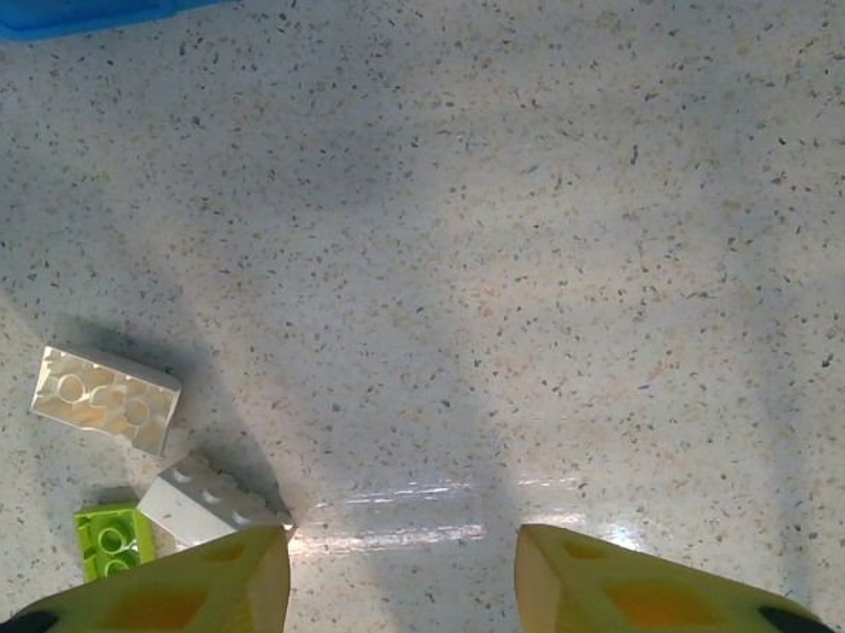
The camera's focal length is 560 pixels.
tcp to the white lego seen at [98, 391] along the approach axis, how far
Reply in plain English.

Only counting the approach direction, the white lego seen at [98, 391] is forward of the fingertip plane by 5.6 inches.

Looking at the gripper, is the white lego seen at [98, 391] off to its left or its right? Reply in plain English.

The white lego seen at [98, 391] lies to the gripper's left.

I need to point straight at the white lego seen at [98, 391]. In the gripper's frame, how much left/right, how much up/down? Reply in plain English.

The in-plane displacement from the gripper axis to the white lego seen at [98, 391] amounts to 5.2 inches to the left and 2.1 inches down.

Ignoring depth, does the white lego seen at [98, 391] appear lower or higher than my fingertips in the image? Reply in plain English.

The white lego seen at [98, 391] is higher in the image.

